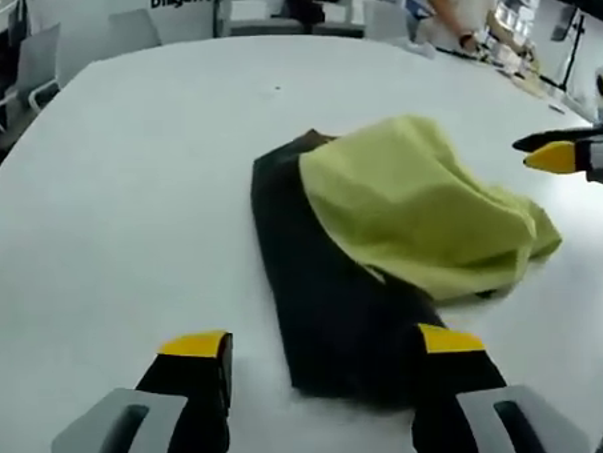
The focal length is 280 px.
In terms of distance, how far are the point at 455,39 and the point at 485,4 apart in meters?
0.324

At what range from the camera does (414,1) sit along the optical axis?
223.5cm

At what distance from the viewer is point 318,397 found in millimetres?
126

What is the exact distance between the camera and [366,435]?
0.364 ft

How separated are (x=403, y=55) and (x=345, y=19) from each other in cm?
157.8

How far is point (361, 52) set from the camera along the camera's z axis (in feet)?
2.344

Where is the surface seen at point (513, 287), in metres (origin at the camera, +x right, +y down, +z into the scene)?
(0.166, 0.052, 0.175)

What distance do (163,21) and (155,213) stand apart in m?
2.466

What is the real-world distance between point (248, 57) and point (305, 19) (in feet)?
5.418

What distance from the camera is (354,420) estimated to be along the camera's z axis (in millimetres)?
117

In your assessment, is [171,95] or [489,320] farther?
[171,95]

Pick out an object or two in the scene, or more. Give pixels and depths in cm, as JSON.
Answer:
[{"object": "dark rectangular template", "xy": [329, 299], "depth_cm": 14.5}, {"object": "yellow-green garment", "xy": [421, 213], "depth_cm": 15.9}, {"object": "white table", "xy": [89, 191], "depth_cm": 21.5}]

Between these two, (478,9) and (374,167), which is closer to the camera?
(374,167)

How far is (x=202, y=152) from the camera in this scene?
0.267 m

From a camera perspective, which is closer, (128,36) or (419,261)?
(419,261)

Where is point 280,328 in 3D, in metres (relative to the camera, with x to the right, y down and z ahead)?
(-0.012, 0.056, 0.148)

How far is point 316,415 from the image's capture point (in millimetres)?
119

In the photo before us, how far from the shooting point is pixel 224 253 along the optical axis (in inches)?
7.32
